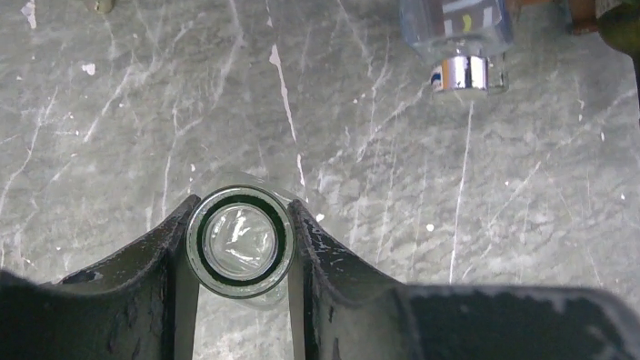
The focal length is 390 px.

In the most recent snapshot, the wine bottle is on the right.
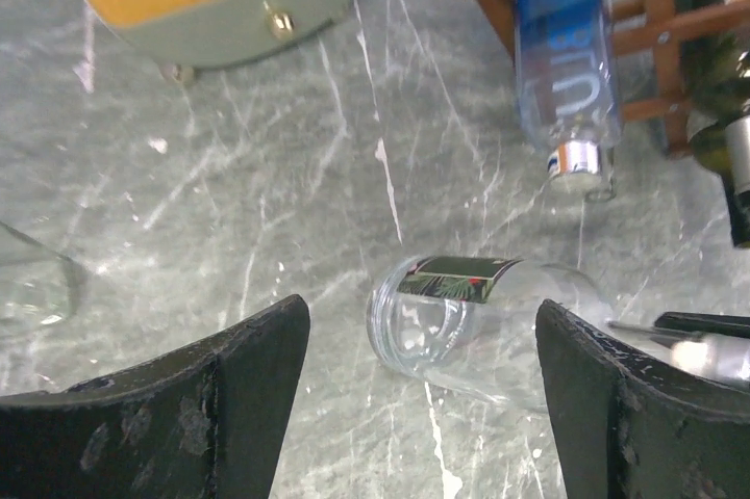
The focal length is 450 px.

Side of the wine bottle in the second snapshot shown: right.
